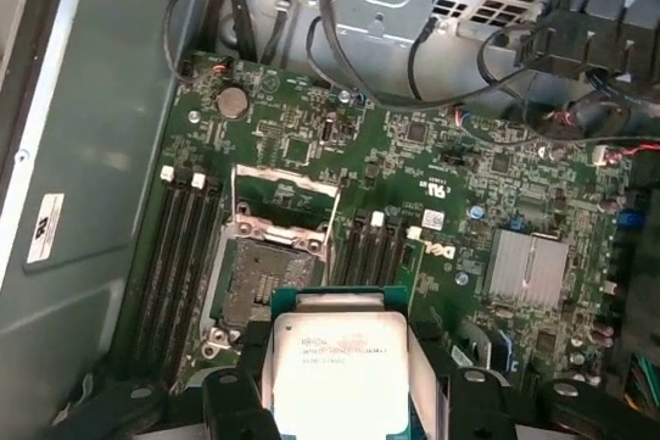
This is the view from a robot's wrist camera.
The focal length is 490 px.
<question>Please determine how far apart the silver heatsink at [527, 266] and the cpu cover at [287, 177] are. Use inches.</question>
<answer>My estimate is 6.4 in.</answer>
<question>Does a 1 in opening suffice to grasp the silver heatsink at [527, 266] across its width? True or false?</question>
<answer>false</answer>
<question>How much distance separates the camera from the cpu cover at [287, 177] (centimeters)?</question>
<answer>Approximately 31.7 cm.</answer>
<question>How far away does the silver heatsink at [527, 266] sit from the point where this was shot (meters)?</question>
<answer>The camera is 0.302 m from the silver heatsink at [527, 266].</answer>
